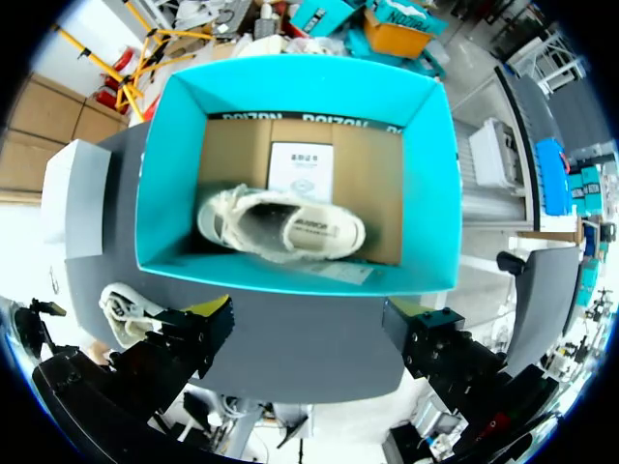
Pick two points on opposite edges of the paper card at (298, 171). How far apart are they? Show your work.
Real span ≈ 11.1 cm
Endpoints: (269, 169), (333, 174)
Span in pixels = √((333 − 269)² + (174 − 169)²) = 64 px
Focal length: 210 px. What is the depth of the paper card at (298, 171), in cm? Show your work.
Depth = focal length × real span ÷ span in pixels = 210 × 11.1 ÷ 64 = 36.4 cm
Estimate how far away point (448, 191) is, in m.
0.221
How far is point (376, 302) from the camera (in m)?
0.350
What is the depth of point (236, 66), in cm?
20.3
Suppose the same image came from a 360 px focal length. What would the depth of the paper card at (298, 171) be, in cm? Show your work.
Depth = focal length × real span ÷ span in pixels = 360 × 11.1 ÷ 64 = 62.4 cm
